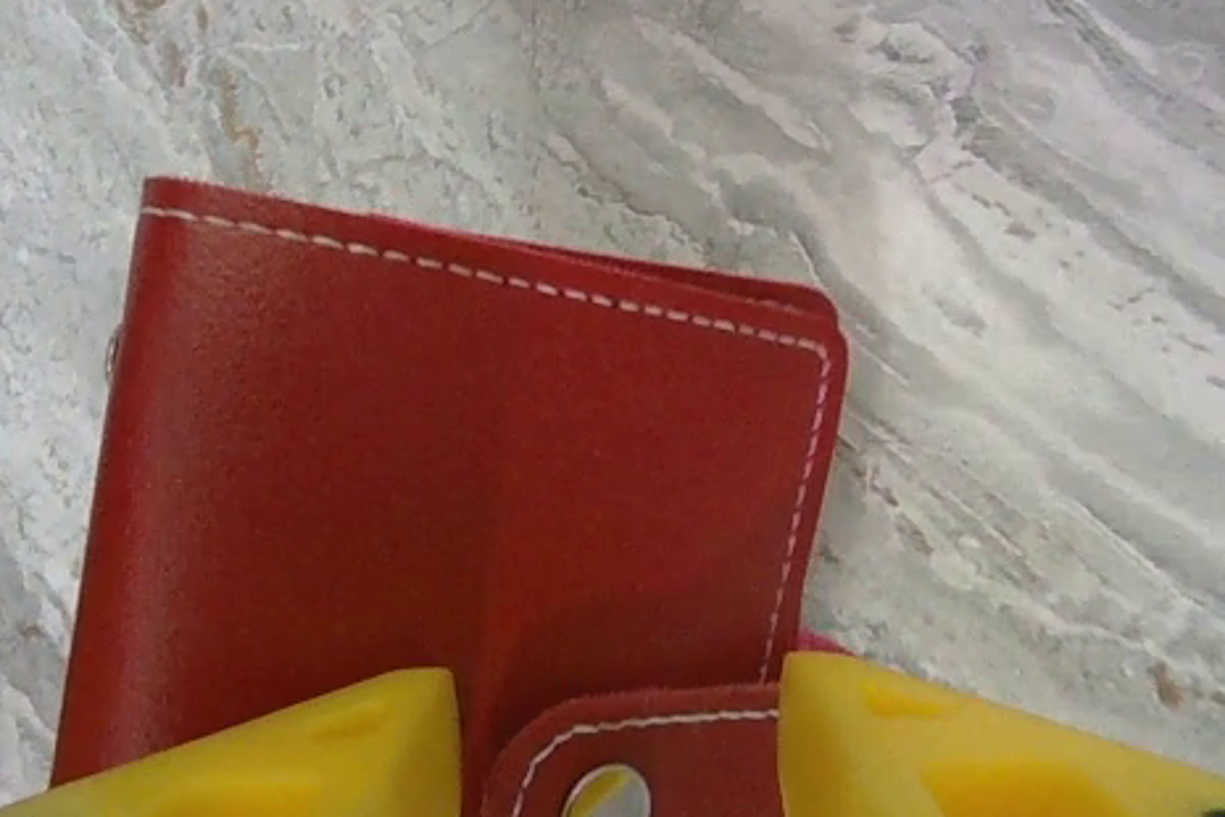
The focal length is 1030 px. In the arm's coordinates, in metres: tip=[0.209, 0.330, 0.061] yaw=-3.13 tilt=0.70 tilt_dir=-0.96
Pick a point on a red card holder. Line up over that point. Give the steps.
Red card holder: pixel (517, 465)
Where the gripper would land: (642, 696)
Gap right in the image ≈ -0.008 m
Gap up in the image ≈ 0.022 m
Image right, in the arm's axes = (cos(yaw), sin(yaw)) = (cos(-3.13), sin(-3.13)) = (-1.000, -0.012)
Image up, in the arm's axes = (-sin(yaw), cos(yaw)) = (0.012, -1.000)
Move = gap right × image right + gap up × image up = -0.008 × (-1.000, -0.012) + 0.022 × (0.012, -1.000) = (0.008, -0.022) m
Target = tip + move = (0.209, 0.330) + (0.008, -0.022) = (0.217, 0.308) m
Length of the move = √(0.008² + (-0.022)²) = 0.023 m
Already lined up (within 0.02 m)? 0.023 ≥ 0.02, so no
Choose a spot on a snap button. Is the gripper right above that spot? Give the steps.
Snap button: pixel (607, 813)
Where the gripper would land: (642, 696)
Gap right in the image ≈ -0.004 m
Gap up in the image ≈ -0.011 m
Image right, in the arm's axes = (cos(yaw), sin(yaw)) = (cos(-3.13), sin(-3.13)) = (-1.000, -0.012)
Image up, in the arm's axes = (-sin(yaw), cos(yaw)) = (0.012, -1.000)
Move = gap right × image right + gap up × image up = -0.004 × (-1.000, -0.012) + (-0.011) × (0.012, -1.000) = (0.004, 0.011) m
Target = tip + move = (0.209, 0.330) + (0.004, 0.011) = (0.213, 0.341) m
Length of the move = √(0.004² + 0.011²) = 0.012 m
Lined up (within 0.02 m)? 0.012 < 0.02, so yes
